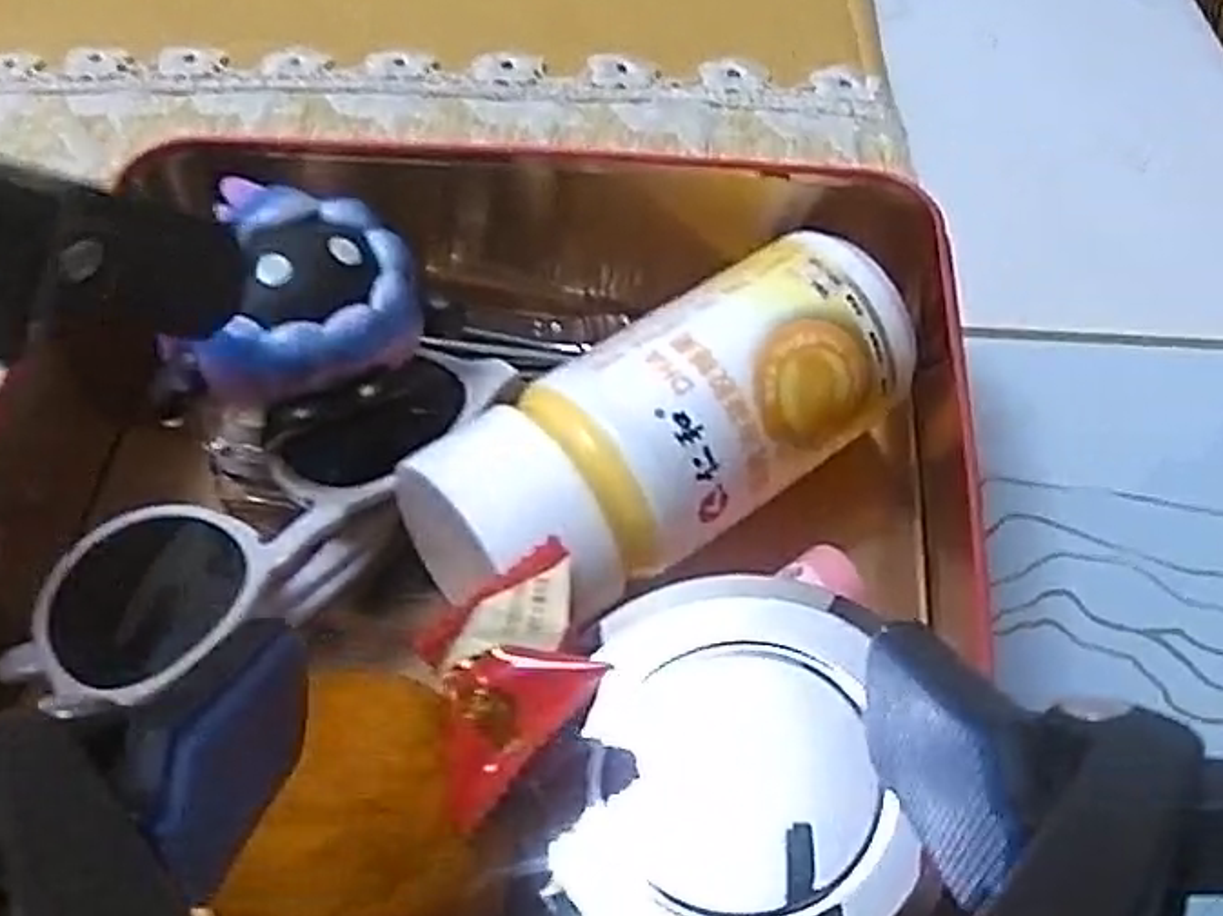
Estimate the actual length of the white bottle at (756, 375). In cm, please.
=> 10.9
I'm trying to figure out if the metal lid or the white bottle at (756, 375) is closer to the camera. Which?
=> metal lid
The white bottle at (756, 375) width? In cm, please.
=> 4.1
